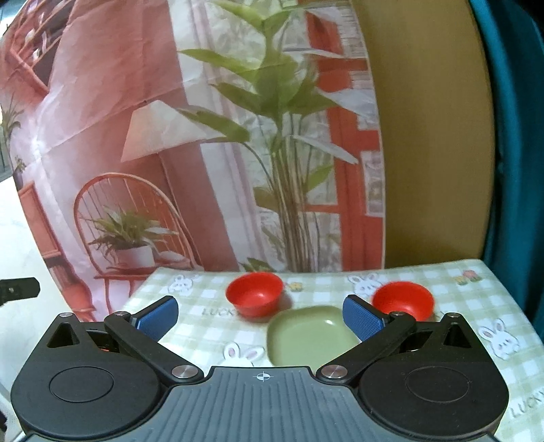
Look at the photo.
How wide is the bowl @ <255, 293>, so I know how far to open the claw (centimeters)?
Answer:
11.3 cm
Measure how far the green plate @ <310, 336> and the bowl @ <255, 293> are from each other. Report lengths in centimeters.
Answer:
Looks like 16.9 cm.
